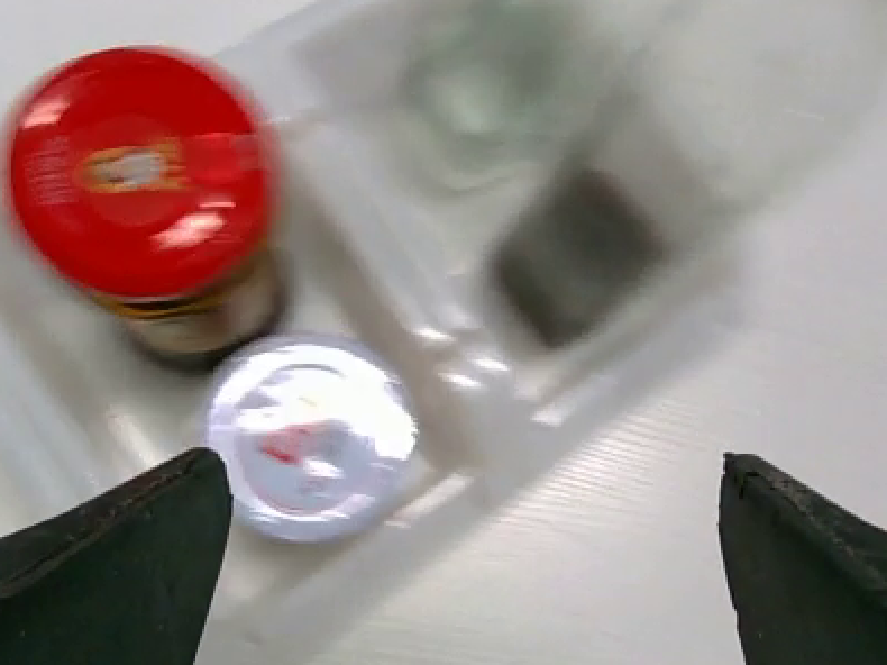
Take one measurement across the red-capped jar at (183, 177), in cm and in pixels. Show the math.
True size ≈ 6.2 cm
Edge pixels: (77, 284), (252, 110)
Apparent size = √((252 − 77)² + (284 − 110)²) = 247 px
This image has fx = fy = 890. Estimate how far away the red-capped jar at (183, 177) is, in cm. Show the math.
Depth = focal length × true size / apparent size = 890 × 6.2 / 247 = 22.3 cm
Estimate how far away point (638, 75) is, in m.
0.335
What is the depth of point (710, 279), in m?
0.348
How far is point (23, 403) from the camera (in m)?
0.258
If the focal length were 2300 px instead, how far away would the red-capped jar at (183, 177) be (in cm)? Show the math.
Depth = focal length × true size / apparent size = 2300 × 6.2 / 247 = 57.7 cm
